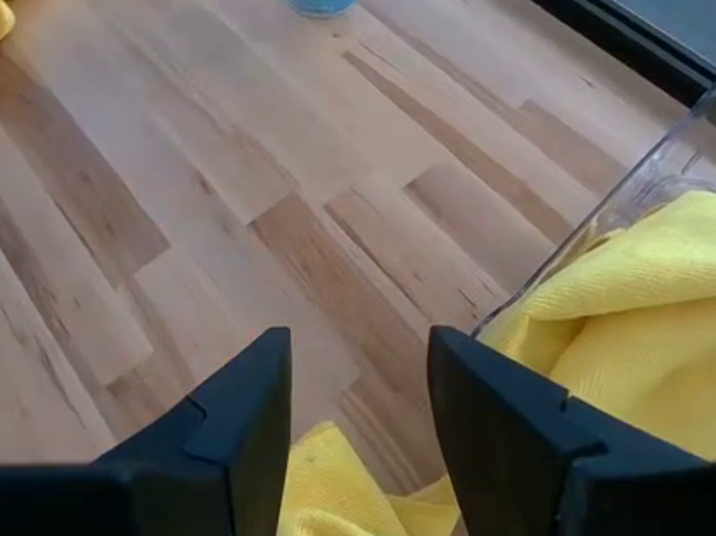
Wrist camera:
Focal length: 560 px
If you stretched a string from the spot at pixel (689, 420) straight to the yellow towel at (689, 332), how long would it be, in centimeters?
3.7
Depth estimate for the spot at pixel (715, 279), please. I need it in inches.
8.4
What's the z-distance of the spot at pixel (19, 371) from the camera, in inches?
12.2
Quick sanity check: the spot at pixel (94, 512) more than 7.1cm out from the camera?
no
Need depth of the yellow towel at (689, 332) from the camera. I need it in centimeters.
22.6
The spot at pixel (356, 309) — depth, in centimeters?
32.7
